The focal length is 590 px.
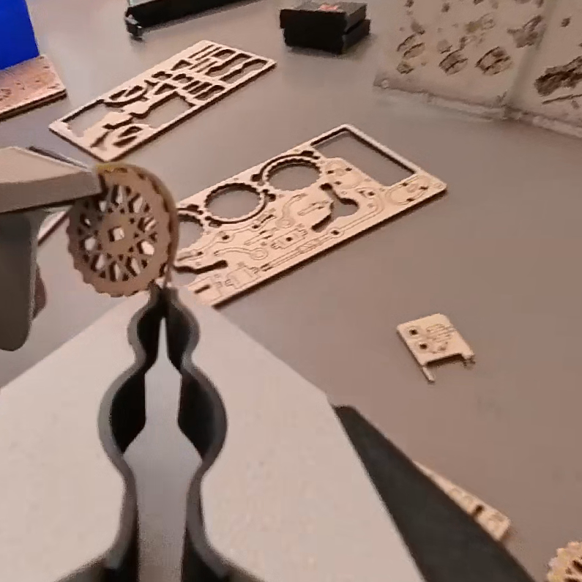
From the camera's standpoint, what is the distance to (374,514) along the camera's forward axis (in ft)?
0.255

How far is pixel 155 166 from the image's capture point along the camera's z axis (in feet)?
1.321

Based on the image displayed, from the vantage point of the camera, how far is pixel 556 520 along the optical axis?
22.0cm

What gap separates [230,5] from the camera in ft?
1.945

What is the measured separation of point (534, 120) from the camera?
39.6cm

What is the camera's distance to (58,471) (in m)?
0.075

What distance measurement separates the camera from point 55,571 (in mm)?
61

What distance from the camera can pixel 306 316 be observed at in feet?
0.968
